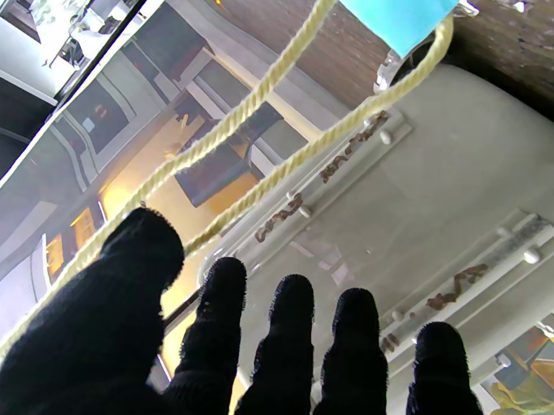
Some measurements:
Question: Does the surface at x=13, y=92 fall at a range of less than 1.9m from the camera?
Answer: nope

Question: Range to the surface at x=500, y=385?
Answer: 0.409m

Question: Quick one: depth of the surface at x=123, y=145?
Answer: 0.884m

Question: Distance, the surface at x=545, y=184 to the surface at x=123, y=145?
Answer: 0.895m

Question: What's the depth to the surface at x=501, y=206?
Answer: 0.210m

